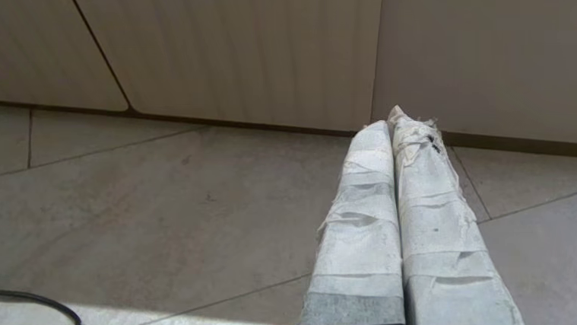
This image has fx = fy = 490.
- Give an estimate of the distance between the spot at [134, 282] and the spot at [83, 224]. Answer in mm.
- 148 mm
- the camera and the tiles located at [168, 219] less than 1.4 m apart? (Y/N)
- Y
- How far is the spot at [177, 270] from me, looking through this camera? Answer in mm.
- 789 mm
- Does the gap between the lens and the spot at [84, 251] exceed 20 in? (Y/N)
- Y
